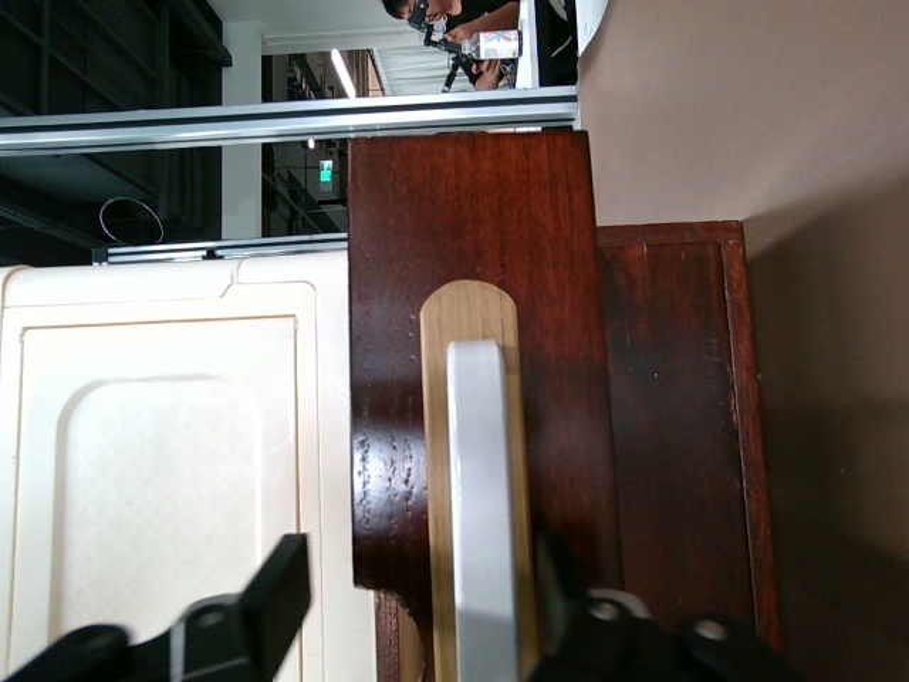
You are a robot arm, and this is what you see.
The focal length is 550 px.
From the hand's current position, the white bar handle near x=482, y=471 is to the right.
